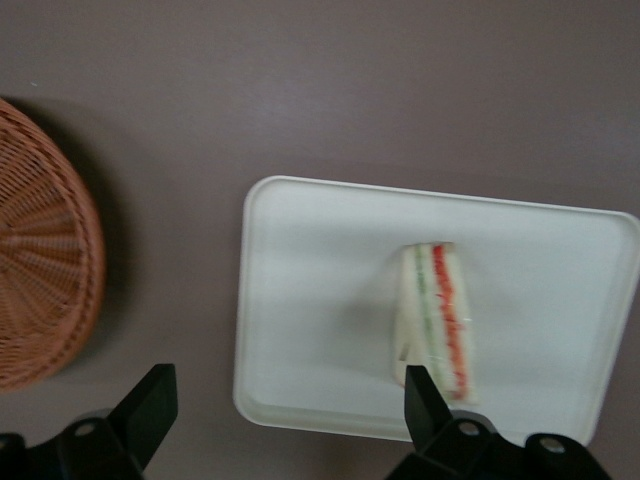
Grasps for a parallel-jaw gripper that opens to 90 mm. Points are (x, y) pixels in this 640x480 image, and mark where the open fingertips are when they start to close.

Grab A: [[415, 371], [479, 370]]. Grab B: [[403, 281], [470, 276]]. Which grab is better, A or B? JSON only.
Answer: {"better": "A", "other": "slips"}

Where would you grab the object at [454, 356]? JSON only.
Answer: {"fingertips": [[392, 365], [494, 346]]}

